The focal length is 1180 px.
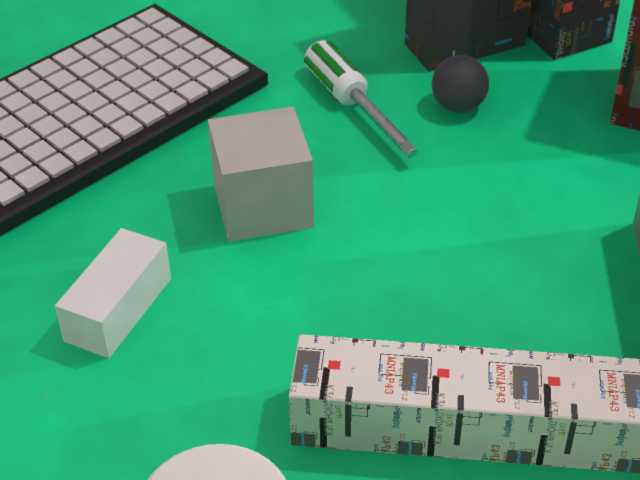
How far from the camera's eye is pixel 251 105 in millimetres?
835

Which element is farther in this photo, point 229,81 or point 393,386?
point 229,81

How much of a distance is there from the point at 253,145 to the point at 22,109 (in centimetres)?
19.1

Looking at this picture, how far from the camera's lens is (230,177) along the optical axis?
699 millimetres

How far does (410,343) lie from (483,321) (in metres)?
0.082

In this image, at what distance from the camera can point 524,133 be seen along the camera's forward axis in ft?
2.651

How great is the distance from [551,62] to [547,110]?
2.33 inches

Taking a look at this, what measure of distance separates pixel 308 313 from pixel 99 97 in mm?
241

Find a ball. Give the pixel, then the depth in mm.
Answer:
(460, 83), 797 mm

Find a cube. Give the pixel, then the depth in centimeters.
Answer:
(262, 173), 70.2 centimeters

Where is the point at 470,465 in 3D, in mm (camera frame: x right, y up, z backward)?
(78, -117, -609)

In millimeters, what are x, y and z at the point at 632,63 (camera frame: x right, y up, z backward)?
(206, 116, -775)

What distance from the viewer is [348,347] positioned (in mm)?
614

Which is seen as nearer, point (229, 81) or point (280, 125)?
point (280, 125)

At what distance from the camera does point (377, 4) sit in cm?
92.8

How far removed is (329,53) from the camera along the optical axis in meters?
0.837

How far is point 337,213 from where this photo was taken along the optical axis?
75.1cm

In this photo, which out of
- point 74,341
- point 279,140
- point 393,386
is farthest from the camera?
point 279,140

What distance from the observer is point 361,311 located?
0.689 metres
